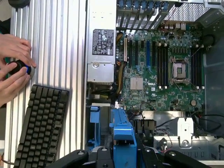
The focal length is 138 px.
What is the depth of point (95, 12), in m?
0.34
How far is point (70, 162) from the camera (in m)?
0.08
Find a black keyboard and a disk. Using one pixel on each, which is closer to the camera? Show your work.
Black keyboard: pixel (42, 126), depth ≈ 44.7 cm
Disk: pixel (122, 134), depth ≈ 11.2 cm
Compare the depths: 11.2 < 44.7
Answer: disk
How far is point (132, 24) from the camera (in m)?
0.46
